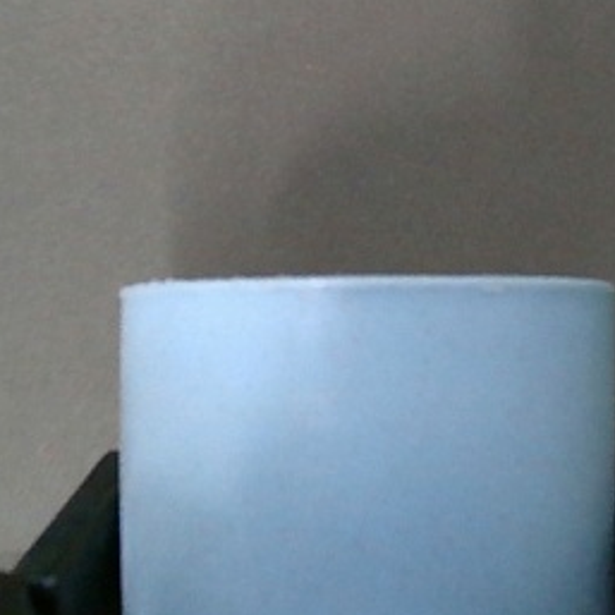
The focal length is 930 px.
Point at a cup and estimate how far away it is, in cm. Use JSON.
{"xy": [369, 460], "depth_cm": 11.5}
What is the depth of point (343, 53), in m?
0.194
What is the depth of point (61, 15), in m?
0.192
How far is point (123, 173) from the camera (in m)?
0.191
